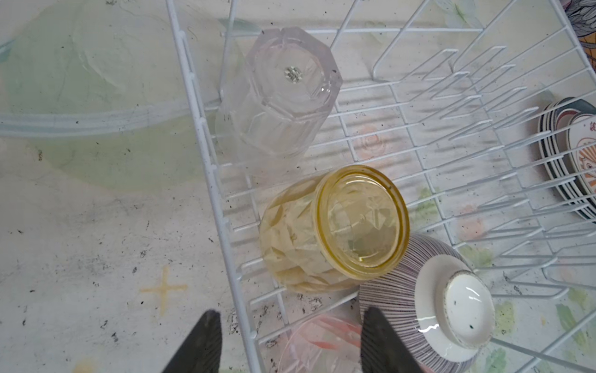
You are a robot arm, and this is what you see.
distant one of the spot at pixel column 123, row 75, the spot at pixel column 570, row 177: the spot at pixel column 570, row 177
the spot at pixel column 118, row 230 range from camera: 24 cm
distance from camera to the spot at pixel column 201, row 268: 25 cm
the spot at pixel column 483, row 80 camera distance: 46 cm
the spot at pixel column 216, row 285 depth estimate: 26 cm
range to the spot at pixel column 60, row 359: 21 cm
